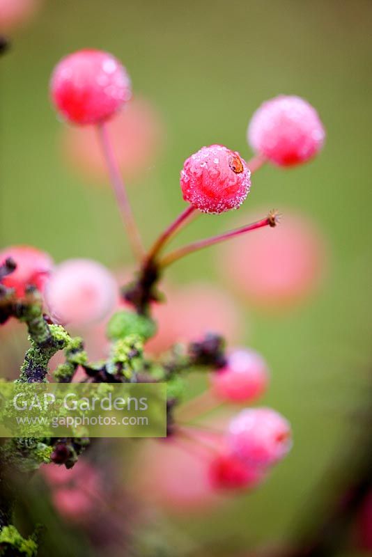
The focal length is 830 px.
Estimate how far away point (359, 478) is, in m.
0.17
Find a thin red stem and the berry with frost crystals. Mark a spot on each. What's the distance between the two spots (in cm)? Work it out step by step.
Thin red stem: pixel (120, 192), depth ≈ 11.7 cm
Berry with frost crystals: pixel (89, 86), depth ≈ 11.4 cm
Difference across the image ≈ 1.5 cm
Depth difference = 11.7 - 11.4 = 0.3 cm
Straight-line distance = √(difference across the image² + depth difference²) = √(1.5² + 0.3²) = 1.5 cm
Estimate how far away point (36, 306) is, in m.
0.09
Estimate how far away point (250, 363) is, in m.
0.13
